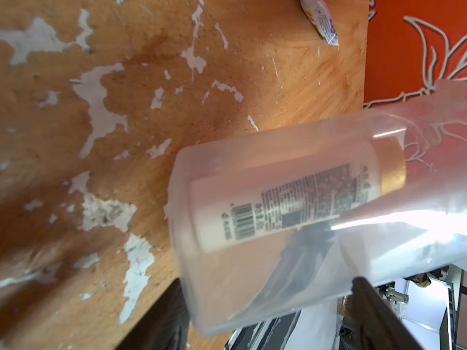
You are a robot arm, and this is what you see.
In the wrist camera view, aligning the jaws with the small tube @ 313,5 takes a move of 3.8cm to the right and 9.3cm up.
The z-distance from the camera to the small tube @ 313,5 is 22.6cm.
